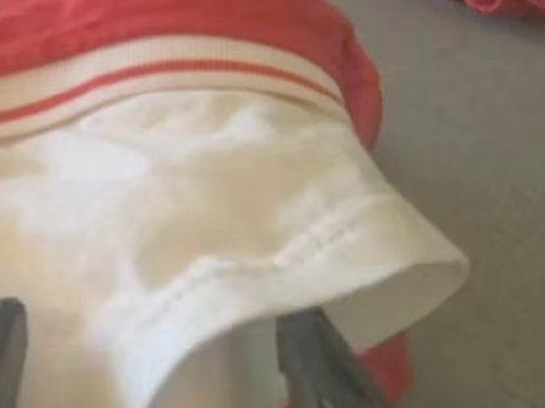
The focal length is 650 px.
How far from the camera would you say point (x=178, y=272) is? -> The camera is 0.11m from point (x=178, y=272).
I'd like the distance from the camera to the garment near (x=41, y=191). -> Estimated at 0.12m.
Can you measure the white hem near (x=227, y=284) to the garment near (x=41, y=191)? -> They're about 0.05m apart.
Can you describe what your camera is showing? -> A close-up of cream and red fabric, with a striped ribbed band and a stitched open edge, lying on a grey surface with dark gripper fingers at the bottom.
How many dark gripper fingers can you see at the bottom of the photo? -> Two
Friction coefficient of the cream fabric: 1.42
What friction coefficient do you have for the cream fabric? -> The cream fabric's friction coefficient is 1.42.
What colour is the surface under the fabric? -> Grey
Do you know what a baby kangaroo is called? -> A joey
